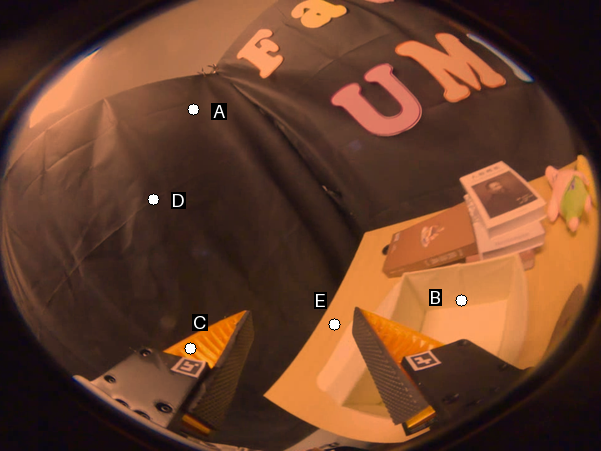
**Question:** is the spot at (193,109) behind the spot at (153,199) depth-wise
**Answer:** Yes.

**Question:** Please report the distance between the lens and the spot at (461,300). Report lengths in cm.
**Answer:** The spot at (461,300) sits about 25.7 cm away.

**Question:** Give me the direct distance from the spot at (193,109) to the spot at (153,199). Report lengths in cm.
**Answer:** About 50.1 cm, straight-line.

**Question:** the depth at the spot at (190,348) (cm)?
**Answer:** It's 7.6 cm away.

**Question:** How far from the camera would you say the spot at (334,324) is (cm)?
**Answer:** Roughly 55.4 cm from the viewpoint.

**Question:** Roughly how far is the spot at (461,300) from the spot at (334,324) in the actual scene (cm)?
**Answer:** Best guess: 39.9 cm.

